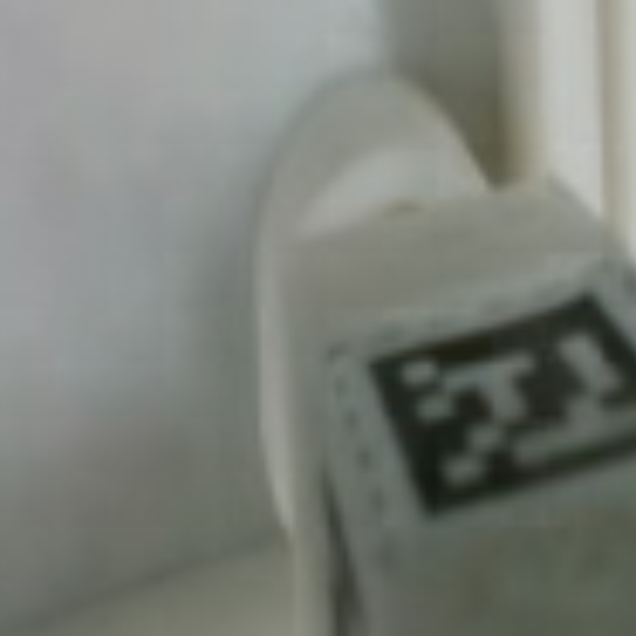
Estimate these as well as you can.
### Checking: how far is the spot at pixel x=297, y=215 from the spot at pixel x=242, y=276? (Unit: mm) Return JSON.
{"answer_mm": 23}

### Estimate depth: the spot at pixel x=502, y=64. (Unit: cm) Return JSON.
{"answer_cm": 14.3}

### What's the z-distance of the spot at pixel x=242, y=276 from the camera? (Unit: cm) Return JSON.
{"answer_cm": 15.0}

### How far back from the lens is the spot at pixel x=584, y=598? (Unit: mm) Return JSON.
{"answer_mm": 66}

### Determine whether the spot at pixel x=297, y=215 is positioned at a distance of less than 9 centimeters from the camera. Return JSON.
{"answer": false}

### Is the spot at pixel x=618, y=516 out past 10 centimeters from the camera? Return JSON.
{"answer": false}

